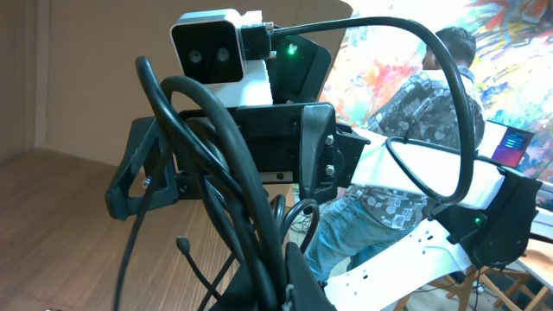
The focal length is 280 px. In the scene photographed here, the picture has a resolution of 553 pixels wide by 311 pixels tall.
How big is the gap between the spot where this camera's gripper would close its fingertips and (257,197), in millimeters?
34

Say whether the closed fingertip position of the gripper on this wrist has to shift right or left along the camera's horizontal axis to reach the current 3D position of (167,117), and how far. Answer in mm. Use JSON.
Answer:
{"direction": "left", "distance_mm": 31}

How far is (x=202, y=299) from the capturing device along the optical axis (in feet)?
1.726

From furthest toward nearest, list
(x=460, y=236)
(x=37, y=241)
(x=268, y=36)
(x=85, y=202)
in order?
(x=85, y=202), (x=37, y=241), (x=460, y=236), (x=268, y=36)

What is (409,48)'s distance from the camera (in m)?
2.068

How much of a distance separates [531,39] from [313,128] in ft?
9.348

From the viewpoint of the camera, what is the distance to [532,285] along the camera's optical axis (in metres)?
1.813

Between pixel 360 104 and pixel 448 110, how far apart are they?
1268 mm

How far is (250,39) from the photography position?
185 millimetres

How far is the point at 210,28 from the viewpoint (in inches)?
6.83

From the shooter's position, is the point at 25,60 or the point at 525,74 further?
the point at 525,74

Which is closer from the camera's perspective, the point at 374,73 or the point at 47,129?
the point at 47,129

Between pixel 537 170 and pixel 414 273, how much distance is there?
2979mm

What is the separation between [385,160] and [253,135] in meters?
0.174

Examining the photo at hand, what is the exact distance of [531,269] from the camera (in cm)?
120.8

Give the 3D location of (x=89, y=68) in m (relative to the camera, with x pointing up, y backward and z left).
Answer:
(0.249, -0.787, 0.532)

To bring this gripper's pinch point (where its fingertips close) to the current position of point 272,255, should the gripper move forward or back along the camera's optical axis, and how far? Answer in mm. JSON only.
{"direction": "back", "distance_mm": 25}

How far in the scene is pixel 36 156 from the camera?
801 millimetres

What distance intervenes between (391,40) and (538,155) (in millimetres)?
1678

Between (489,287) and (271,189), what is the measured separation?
1.928 metres

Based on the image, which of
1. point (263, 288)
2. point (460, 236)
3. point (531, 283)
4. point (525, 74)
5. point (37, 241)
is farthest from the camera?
point (525, 74)

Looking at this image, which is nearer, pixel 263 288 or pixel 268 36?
pixel 263 288

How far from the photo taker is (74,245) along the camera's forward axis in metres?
0.567

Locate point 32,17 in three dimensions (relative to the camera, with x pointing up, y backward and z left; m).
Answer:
(0.356, -0.713, 0.628)

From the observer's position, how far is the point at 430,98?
0.974 meters

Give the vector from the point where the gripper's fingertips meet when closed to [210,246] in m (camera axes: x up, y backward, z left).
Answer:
(-0.188, -0.591, 0.162)

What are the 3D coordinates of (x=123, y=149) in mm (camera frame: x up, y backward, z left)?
(23, -875, 483)
